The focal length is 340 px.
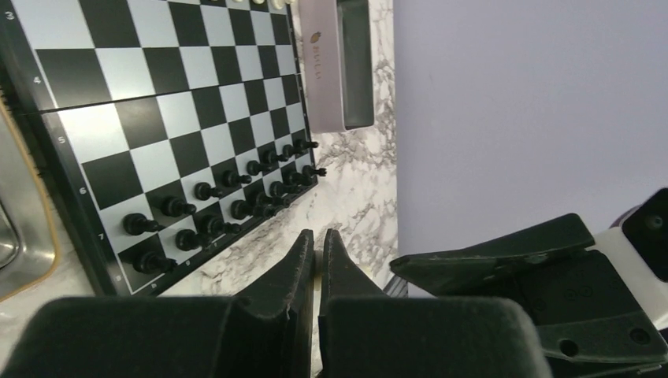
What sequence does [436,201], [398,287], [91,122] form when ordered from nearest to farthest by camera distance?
[91,122] < [436,201] < [398,287]

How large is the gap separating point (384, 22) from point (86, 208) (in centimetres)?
66.8

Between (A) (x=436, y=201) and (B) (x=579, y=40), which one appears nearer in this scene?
(B) (x=579, y=40)

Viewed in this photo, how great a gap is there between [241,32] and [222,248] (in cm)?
20.3

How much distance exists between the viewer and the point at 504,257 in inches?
7.79

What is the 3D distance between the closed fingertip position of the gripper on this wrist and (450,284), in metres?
0.110

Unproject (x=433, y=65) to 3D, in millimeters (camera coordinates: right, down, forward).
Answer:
(214, -283, 755)

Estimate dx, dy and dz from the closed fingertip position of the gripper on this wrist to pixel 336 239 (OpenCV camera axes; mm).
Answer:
(7, -1, -19)

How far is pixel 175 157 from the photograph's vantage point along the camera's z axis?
10.38 inches

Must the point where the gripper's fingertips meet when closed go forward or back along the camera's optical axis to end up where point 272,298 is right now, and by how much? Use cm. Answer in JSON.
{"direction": "back", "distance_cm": 7.4}

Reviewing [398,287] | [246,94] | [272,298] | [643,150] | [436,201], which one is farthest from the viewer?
[398,287]

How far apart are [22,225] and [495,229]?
31.31 inches

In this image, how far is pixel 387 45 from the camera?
2.386ft

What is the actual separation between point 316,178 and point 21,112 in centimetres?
30.8

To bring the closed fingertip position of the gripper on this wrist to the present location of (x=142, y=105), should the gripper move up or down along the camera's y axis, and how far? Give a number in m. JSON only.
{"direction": "up", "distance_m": 0.080}

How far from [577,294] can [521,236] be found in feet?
0.140

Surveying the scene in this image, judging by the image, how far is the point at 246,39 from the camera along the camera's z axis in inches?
12.86

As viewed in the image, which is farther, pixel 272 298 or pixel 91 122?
pixel 91 122

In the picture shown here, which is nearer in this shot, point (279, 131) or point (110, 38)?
point (110, 38)

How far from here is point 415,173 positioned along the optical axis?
32.62 inches

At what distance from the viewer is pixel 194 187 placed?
0.281m

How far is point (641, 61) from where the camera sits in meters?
0.595

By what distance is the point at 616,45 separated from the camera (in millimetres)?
605

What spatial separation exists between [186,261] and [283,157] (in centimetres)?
14.3

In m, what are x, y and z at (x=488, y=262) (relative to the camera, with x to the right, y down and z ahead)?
(0.088, 0.040, 0.198)

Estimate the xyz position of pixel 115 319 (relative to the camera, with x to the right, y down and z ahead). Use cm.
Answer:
(-2.1, 1.2, 3.2)

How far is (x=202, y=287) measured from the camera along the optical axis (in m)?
0.314
